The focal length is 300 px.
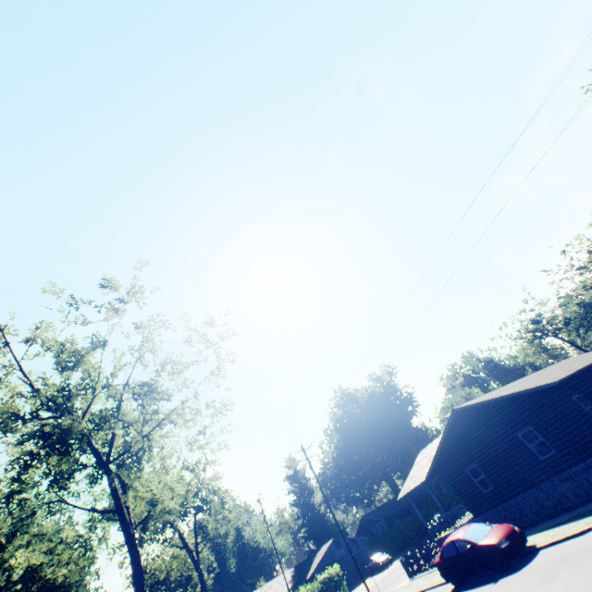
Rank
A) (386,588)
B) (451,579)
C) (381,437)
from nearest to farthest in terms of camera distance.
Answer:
(451,579)
(386,588)
(381,437)

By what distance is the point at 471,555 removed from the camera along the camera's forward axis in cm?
1365

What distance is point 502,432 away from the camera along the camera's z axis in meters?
18.9

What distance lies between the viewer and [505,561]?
493 inches

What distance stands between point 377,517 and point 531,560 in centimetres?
5199

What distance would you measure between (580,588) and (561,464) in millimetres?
11098

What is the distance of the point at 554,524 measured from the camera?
1352 cm

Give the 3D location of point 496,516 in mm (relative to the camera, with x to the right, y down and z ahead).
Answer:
(11449, 12612, 16922)

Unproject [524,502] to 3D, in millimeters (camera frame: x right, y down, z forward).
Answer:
(12120, 10989, 15734)

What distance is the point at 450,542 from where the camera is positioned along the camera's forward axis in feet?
48.3

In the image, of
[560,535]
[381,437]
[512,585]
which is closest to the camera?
[512,585]

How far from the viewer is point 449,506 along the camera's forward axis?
1737 inches

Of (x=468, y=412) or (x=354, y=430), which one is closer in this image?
(x=468, y=412)

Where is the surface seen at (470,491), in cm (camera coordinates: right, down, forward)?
(1227, 1377, 2083)

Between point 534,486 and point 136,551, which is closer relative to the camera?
point 136,551

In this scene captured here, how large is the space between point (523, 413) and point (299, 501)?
60.0 metres

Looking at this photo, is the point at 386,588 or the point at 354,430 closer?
the point at 386,588

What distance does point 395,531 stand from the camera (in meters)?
45.8

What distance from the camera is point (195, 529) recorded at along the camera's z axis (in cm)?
4422

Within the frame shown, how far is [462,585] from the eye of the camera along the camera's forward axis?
1415 centimetres

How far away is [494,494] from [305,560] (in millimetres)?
44857

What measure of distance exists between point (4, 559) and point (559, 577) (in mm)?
65598

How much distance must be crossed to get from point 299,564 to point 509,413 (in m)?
49.3
